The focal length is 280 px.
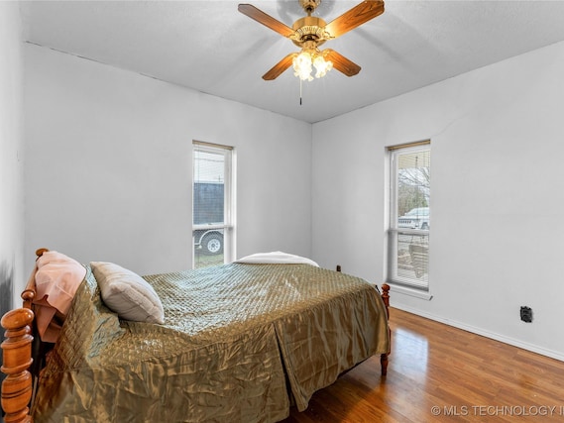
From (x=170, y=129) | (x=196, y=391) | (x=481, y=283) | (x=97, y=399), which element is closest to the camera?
(x=97, y=399)

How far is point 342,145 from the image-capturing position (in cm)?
421

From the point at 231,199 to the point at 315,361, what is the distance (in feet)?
8.69

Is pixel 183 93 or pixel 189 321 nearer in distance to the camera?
pixel 189 321

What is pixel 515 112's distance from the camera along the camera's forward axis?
8.40ft

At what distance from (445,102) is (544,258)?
5.99 ft

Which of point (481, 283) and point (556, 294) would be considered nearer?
point (556, 294)

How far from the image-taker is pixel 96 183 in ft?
9.49

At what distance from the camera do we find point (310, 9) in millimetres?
1884

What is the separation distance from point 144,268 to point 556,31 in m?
4.36

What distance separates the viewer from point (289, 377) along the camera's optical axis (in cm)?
154

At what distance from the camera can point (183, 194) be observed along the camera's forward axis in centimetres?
342

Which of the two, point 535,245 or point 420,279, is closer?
point 535,245

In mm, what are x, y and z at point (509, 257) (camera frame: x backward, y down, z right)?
(-2614, 439, 2199)

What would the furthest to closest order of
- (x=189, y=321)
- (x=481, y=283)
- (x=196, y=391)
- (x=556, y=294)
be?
(x=481, y=283)
(x=556, y=294)
(x=189, y=321)
(x=196, y=391)

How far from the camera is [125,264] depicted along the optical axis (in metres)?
3.05

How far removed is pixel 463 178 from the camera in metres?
2.93

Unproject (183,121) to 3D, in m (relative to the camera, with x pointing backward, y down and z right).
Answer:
(-3.40, -1.07, -1.15)

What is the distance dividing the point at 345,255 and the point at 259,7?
3.23m

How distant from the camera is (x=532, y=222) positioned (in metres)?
2.48

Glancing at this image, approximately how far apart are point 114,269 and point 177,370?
667 mm

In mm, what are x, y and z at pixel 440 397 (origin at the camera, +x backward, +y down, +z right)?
(-1885, 1278, 1090)

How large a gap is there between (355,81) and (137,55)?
2225 millimetres
